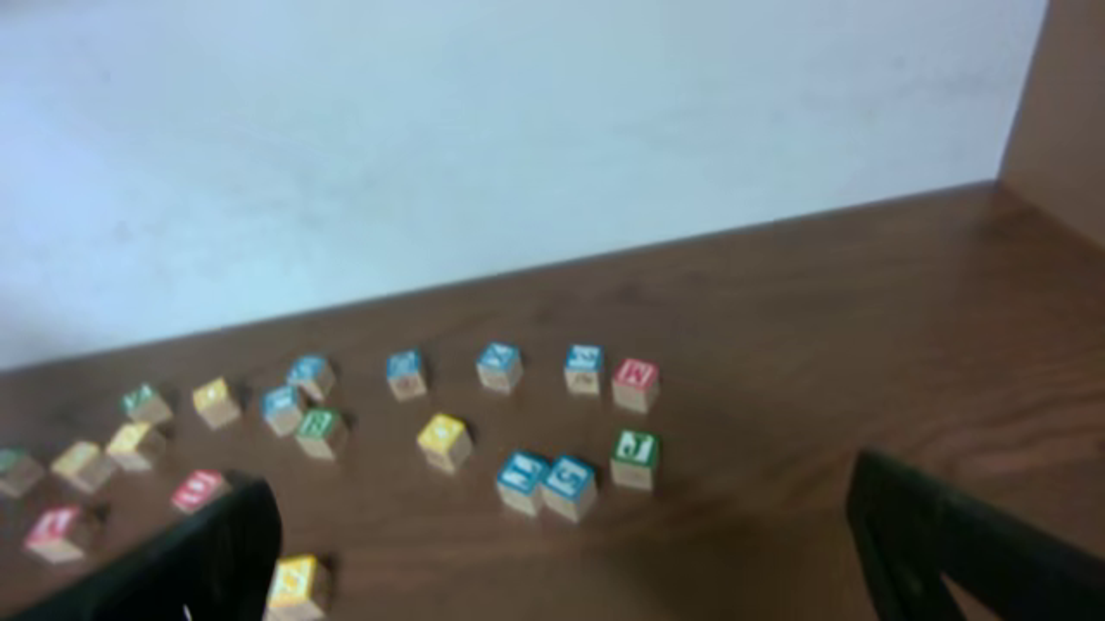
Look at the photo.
Operator: Keeping the red-lettered wooden cube located at (634, 382) visible while masking the yellow cube located at (442, 439), from which side of the image should a card slide in: right or left?
Robot: Left.
Operator: If a tool must reach the red-lettered wooden cube located at (634, 382) from the side not facing the yellow cube located at (442, 439), is that left or right, from the camera's view?
Robot: Right.
